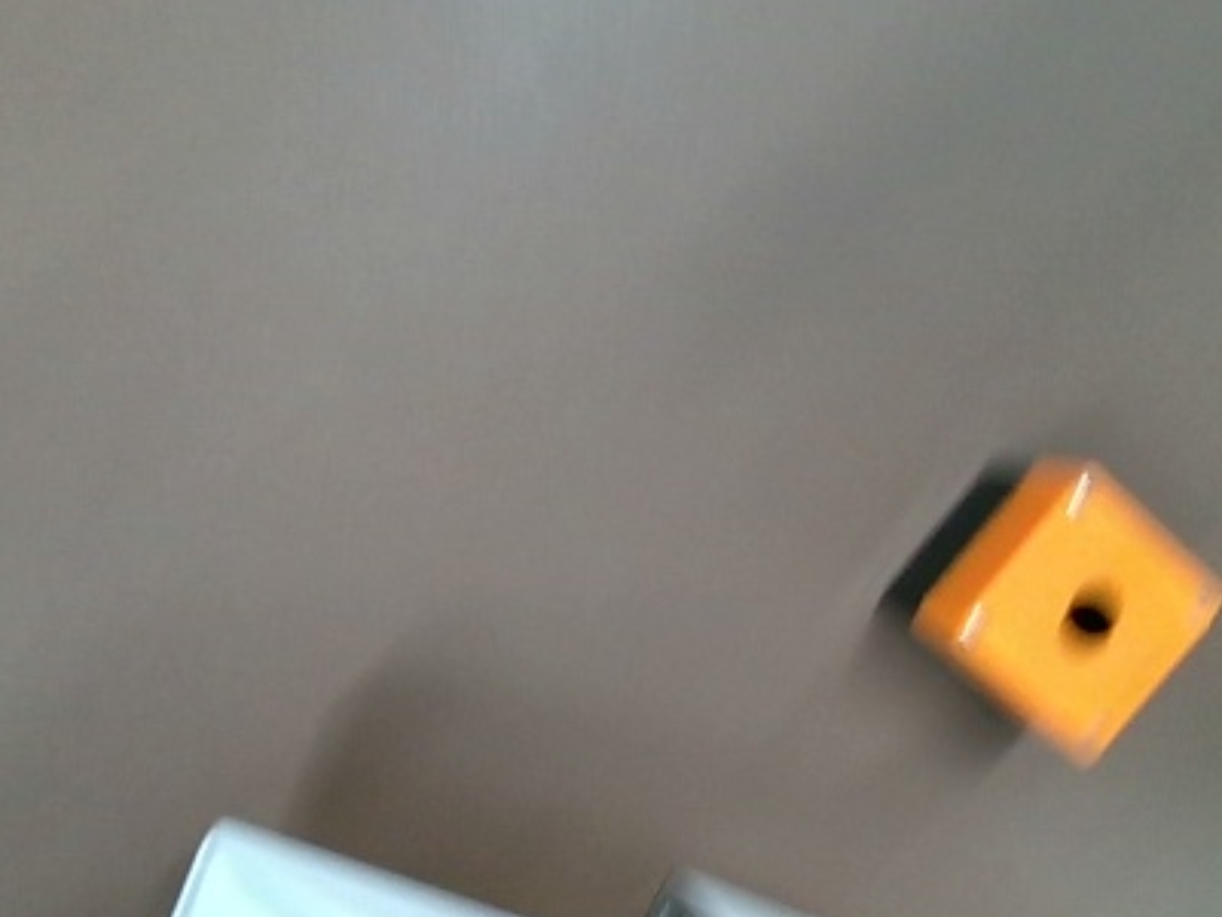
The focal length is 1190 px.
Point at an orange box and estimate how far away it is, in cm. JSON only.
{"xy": [1067, 606], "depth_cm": 41.6}
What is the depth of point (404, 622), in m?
0.45
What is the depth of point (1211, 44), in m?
0.45
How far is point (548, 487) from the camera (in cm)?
44.3
